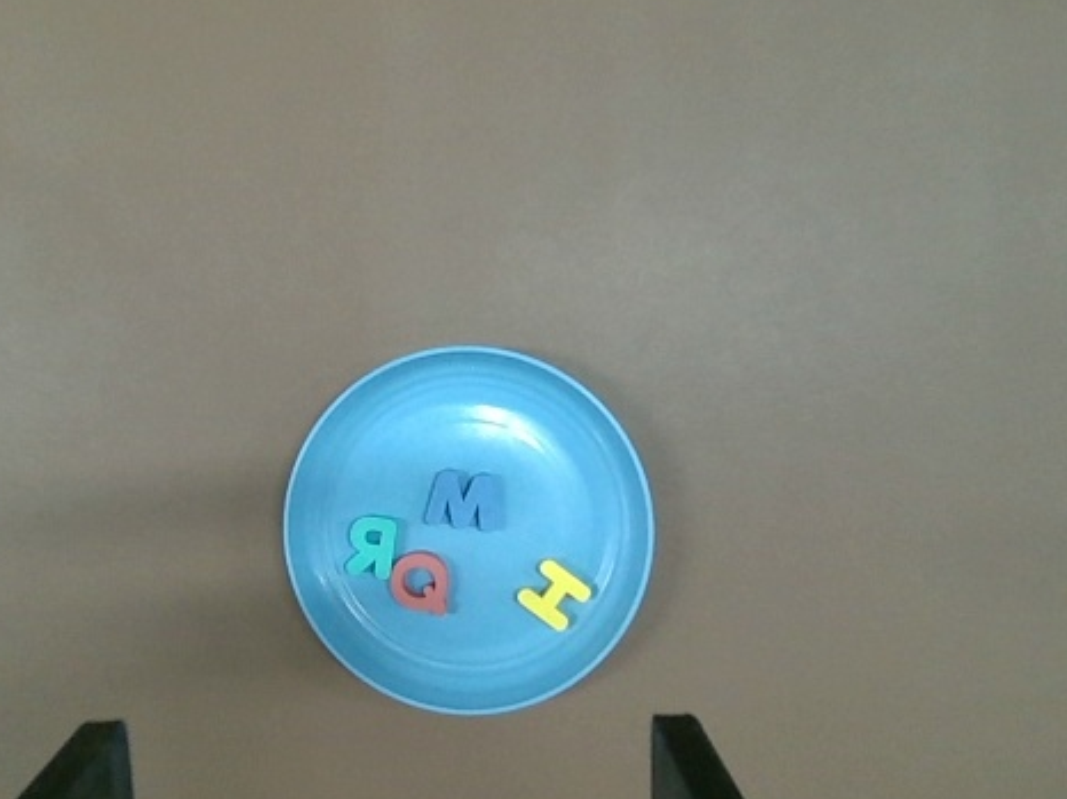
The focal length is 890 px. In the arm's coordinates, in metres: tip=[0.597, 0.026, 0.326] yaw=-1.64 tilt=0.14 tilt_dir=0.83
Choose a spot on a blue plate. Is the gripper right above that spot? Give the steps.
Blue plate: at (470, 516)
Going straight down, the gripper lands at: (493, 499)
Error right in the picture ~ -0.013 m
Error up in the picture ~ -0.009 m
Picture right, in the arm's axes = (cos(yaw), sin(yaw)) = (cos(-1.64), sin(-1.64)) = (-0.069, -0.998)
Picture up, in the arm's axes = (-sin(yaw), cos(yaw)) = (0.998, -0.069)
Move = error right * picture right + error up * picture up = -0.013 * (-0.069, -0.998) + (-0.009) * (0.998, -0.069) = (-0.008, 0.014) m
Goal = tip + move = (0.597, 0.026) + (-0.008, 0.014) = (0.589, 0.040) m
Length of the move = sqrt((-0.008)**2 + 0.014**2) = 0.016 m
Lined up (within 0.02 m)? 0.016 < 0.02, so yes
